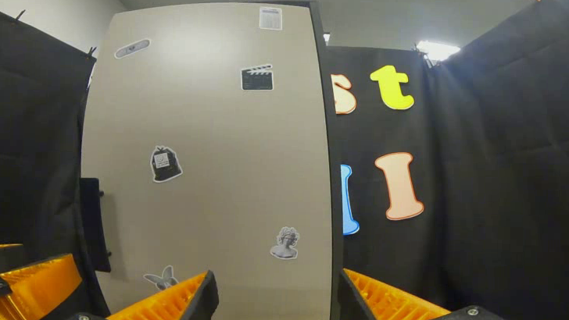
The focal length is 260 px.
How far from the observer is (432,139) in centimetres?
99.2

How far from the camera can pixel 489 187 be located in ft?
2.395

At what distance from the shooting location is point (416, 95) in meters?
1.074

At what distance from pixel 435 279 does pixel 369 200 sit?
0.513m

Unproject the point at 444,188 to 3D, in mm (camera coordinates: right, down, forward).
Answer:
(680, 133, 906)

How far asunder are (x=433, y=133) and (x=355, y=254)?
0.698 metres

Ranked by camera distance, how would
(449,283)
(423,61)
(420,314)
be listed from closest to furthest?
(420,314)
(449,283)
(423,61)

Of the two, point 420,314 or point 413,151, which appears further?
point 413,151

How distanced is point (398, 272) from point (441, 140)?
0.665 metres

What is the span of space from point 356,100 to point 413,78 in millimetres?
387

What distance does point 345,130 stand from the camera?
3.296 feet

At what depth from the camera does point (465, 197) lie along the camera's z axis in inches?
32.12

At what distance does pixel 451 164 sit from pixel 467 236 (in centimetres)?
35.0

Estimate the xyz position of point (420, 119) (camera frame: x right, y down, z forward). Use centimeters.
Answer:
(62.7, -21.6, 102.7)

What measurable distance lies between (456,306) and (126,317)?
119.4cm

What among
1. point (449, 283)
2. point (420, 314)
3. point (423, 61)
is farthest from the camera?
point (423, 61)

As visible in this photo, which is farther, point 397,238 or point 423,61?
point 423,61

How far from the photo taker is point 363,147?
3.210 feet

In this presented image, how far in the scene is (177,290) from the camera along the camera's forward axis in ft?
0.359

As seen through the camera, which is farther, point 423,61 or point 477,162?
point 423,61

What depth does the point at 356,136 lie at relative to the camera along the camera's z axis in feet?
3.265

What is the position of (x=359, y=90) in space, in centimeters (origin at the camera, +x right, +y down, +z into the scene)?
(34.3, -35.9, 107.5)

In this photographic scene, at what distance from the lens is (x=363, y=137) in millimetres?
993
